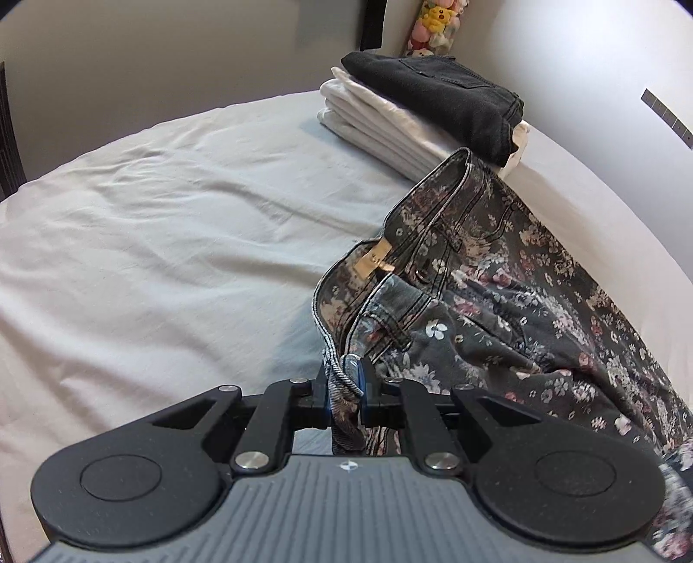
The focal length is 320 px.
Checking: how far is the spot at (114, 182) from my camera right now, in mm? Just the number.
275
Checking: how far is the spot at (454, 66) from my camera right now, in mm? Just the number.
409
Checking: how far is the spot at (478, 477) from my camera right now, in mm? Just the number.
52
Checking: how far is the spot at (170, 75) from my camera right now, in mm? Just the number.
861
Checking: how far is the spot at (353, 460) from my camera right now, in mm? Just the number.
61
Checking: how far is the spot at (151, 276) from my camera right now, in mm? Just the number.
225
